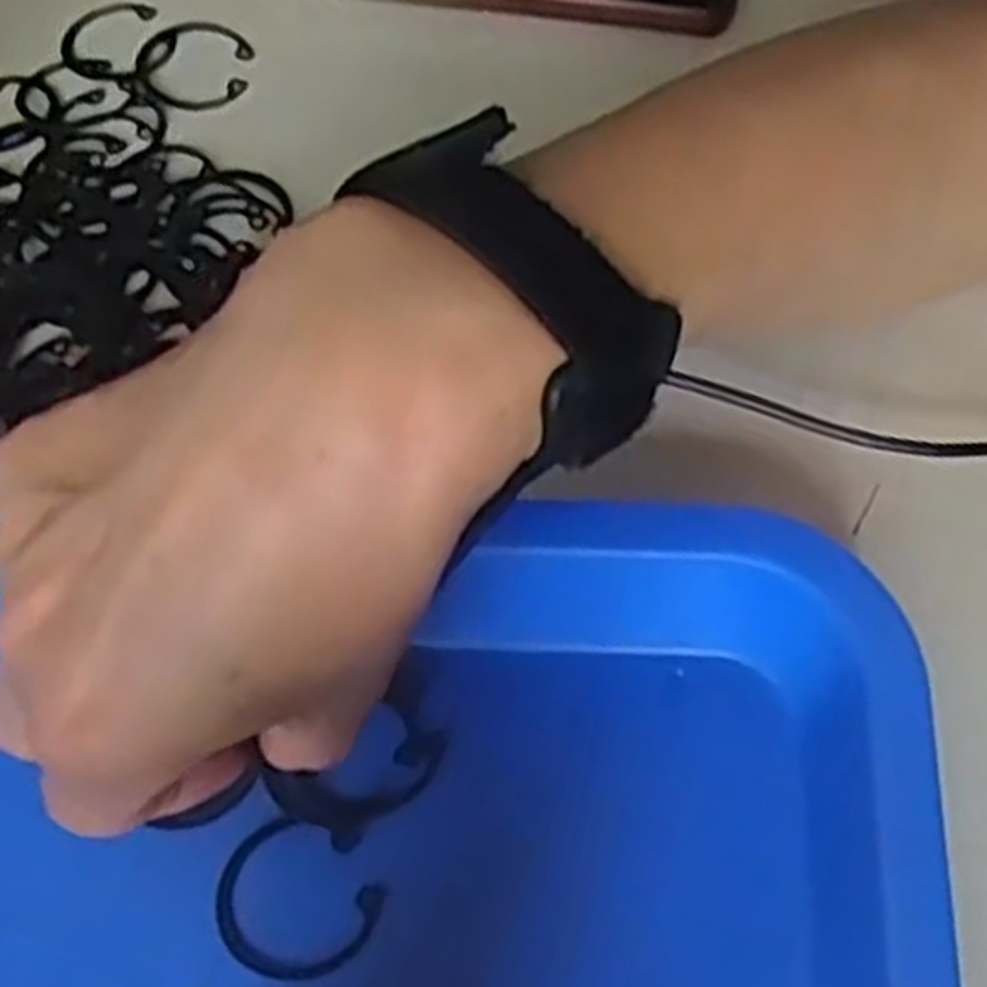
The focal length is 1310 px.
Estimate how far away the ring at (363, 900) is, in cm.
29.4
